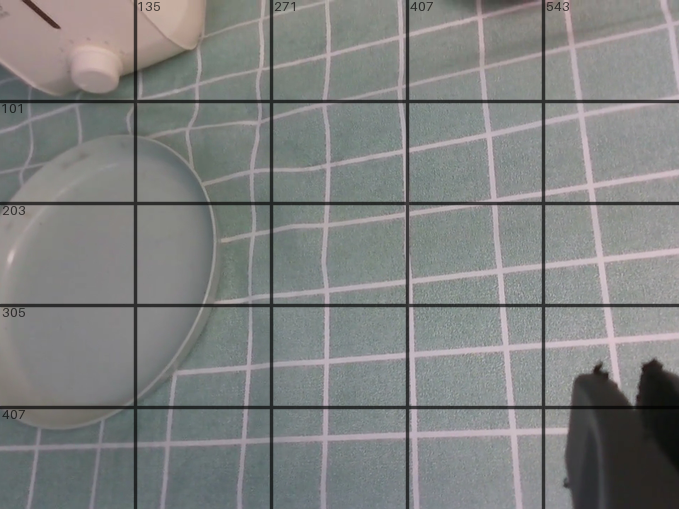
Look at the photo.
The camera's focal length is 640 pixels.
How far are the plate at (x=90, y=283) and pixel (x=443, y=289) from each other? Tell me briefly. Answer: The actual distance between the plate at (x=90, y=283) and pixel (x=443, y=289) is close to 24.1cm.
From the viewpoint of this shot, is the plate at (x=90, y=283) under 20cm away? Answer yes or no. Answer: No.
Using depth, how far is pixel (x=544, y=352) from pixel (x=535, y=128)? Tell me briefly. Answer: The distance separating pixel (x=544, y=352) and pixel (x=535, y=128) is roughly 12.2cm.
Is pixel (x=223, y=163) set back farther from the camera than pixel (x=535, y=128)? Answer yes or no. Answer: Yes.
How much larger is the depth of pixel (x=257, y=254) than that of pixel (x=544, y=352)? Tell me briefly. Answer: The extra depth of pixel (x=257, y=254) over pixel (x=544, y=352) is 8.5cm.
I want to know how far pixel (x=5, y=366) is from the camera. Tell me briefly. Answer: In this image, the depth of pixel (x=5, y=366) is roughly 43.8cm.
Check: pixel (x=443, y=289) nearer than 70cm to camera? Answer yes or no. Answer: Yes.
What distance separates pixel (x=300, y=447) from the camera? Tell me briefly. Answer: The distance between the lens and pixel (x=300, y=447) is 34.1cm.
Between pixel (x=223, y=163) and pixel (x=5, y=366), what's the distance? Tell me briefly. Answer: Pixel (x=5, y=366) lies at a distance from pixel (x=223, y=163) of about 19.9cm.
